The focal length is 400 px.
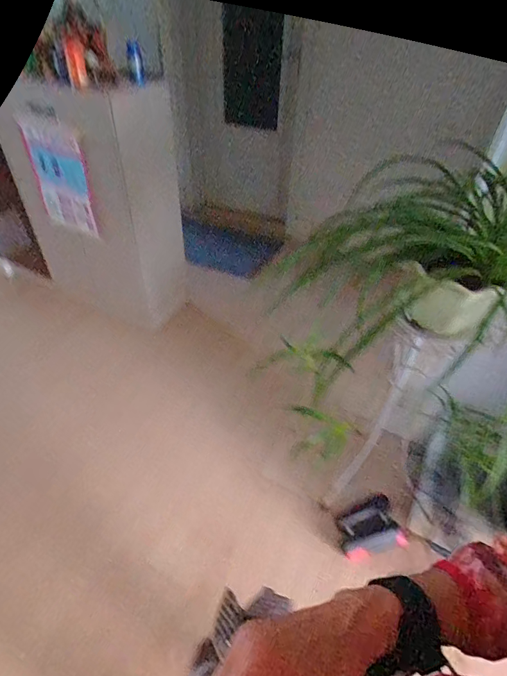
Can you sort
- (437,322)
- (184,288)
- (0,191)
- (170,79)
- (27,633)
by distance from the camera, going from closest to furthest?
1. (437,322)
2. (27,633)
3. (170,79)
4. (184,288)
5. (0,191)

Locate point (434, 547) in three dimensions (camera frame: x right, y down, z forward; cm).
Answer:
(54.0, 62.6, 118.4)

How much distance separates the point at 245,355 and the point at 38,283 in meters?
1.239

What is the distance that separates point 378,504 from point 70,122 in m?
1.644

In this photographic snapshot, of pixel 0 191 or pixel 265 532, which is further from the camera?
pixel 0 191

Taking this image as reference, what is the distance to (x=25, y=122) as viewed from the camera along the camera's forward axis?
1434 mm

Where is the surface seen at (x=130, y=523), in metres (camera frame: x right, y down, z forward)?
(-0.396, 0.596, 1.275)

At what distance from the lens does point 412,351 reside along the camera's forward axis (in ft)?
2.761

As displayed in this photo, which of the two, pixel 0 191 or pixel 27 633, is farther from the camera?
pixel 0 191

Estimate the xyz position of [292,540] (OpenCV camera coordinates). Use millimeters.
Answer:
(123, 643, 1254)

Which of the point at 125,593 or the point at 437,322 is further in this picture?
the point at 125,593

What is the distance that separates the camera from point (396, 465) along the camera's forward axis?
50.70 inches

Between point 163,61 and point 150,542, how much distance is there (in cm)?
153.8

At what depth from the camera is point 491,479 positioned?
3.163 feet

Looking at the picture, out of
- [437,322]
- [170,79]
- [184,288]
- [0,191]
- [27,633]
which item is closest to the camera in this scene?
[437,322]

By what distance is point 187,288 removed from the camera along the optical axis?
1736 millimetres

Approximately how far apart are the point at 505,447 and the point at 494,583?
2.380 feet

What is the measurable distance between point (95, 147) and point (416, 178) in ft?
3.662

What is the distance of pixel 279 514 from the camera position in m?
1.266

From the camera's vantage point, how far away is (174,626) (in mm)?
1144

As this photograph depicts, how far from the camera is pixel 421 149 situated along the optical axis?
24.65 inches

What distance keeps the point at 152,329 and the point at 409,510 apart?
1320 millimetres

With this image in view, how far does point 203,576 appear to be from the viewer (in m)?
1.211
